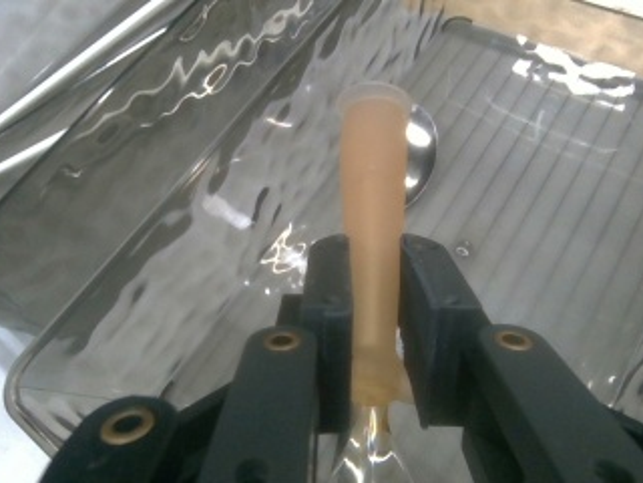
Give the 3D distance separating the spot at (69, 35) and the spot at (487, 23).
255mm

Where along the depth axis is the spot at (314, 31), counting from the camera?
152mm

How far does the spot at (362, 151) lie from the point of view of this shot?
92mm

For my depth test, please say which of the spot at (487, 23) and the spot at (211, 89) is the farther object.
the spot at (487, 23)

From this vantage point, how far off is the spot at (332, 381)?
74mm

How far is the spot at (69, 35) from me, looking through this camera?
280mm

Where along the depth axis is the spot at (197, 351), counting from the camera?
189mm

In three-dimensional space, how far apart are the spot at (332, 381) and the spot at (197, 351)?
129mm

